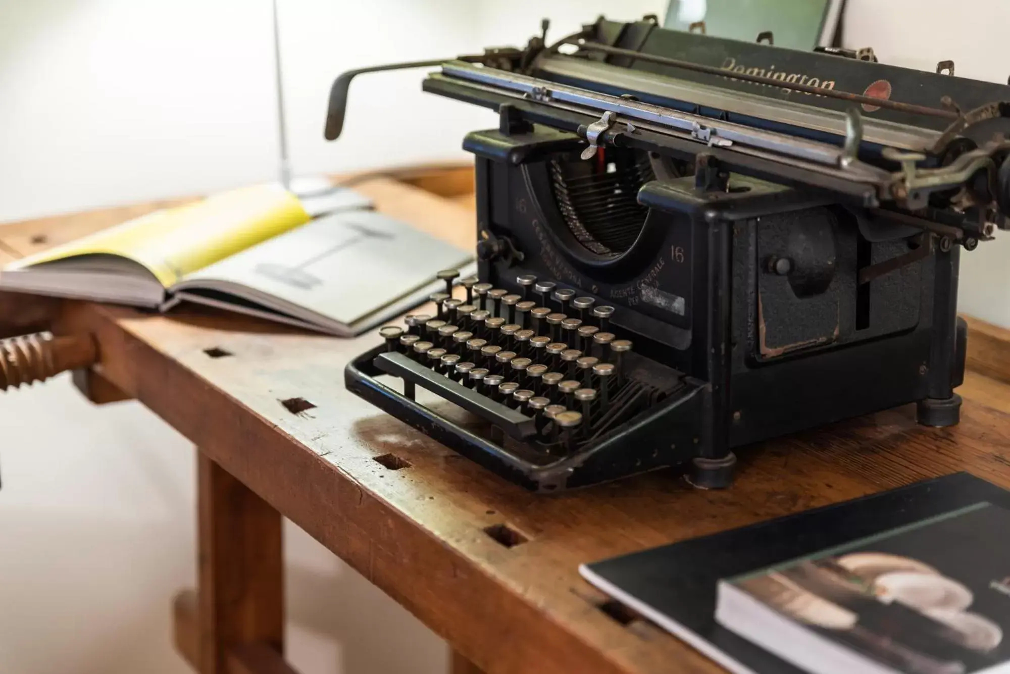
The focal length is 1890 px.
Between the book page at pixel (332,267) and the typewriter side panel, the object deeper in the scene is the book page.
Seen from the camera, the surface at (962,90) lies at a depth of 4 feet.
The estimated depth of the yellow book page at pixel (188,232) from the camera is 6 feet.
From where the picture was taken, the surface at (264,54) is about 7 feet away.
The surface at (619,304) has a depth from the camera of 4 feet.
